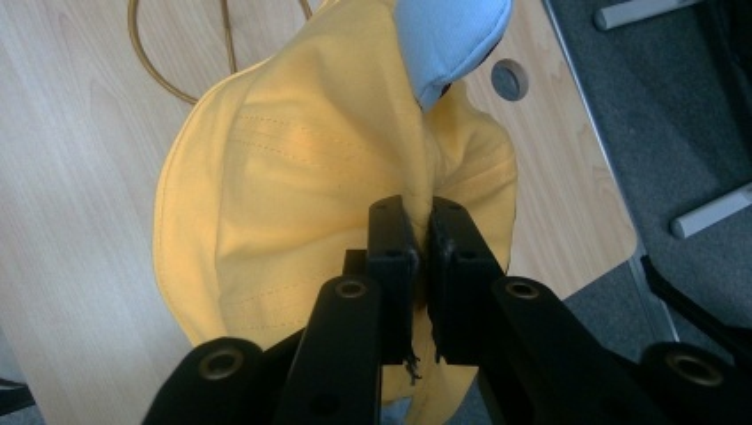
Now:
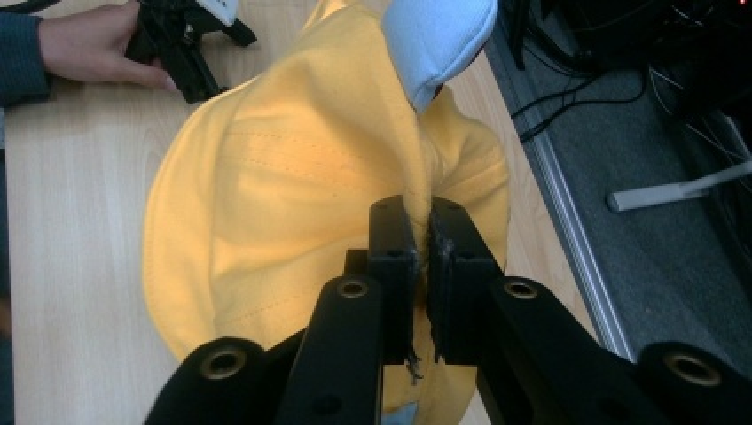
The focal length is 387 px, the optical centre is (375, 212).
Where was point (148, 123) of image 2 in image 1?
out of view
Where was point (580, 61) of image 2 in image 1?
out of view
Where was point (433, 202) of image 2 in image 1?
moved
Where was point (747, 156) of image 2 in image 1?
out of view
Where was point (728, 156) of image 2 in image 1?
out of view
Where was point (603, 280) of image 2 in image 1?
[589, 105]
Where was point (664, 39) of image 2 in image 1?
out of view
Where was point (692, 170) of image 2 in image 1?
out of view
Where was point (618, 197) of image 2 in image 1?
[606, 13]
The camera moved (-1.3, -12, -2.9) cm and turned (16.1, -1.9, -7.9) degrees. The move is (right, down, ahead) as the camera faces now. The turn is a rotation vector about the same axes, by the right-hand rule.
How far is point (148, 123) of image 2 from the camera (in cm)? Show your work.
Same point in image 1: out of view, so can't triangulate
Depth ≈ 42.1 cm
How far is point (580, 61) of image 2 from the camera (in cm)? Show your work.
Same point in image 1: out of view, so can't triangulate
Depth ≈ 152.6 cm
